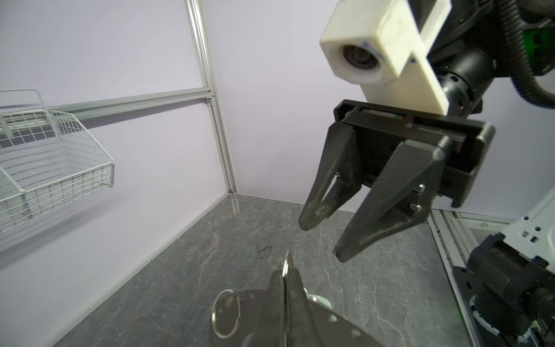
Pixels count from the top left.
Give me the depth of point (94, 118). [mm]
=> 436 millimetres.
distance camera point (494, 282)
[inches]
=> 11.4 inches.
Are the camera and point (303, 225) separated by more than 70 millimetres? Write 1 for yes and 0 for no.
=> 1
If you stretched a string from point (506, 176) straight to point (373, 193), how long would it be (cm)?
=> 67.7 centimetres.
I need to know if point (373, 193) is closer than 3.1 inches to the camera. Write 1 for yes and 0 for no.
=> 0
